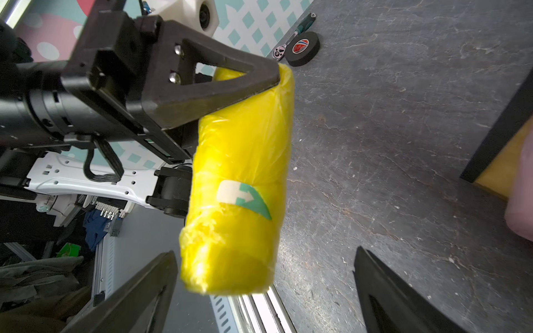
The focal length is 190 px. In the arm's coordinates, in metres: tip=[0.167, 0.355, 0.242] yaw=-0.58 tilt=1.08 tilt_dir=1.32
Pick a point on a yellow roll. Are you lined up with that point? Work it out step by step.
Yellow roll: at (239, 178)
Going straight down, the gripper lands at: (263, 267)
Offset right in the picture ≈ -0.003 m
Offset up in the picture ≈ 0.039 m
Picture right, in the arm's axes = (cos(yaw), sin(yaw)) = (cos(-0.58), sin(-0.58)) = (0.836, -0.548)
Picture up, in the arm's axes = (-sin(yaw), cos(yaw)) = (0.548, 0.836)
Move = offset right × picture right + offset up × picture up = -0.003 × (0.836, -0.548) + 0.039 × (0.548, 0.836) = (0.019, 0.034) m
New position = tip + move = (0.167, 0.355) + (0.019, 0.034) = (0.186, 0.389) m
Length of the move = √(0.019² + 0.034²) = 0.039 m
Lined up (within 0.02 m)? 0.039 ≥ 0.02, so no
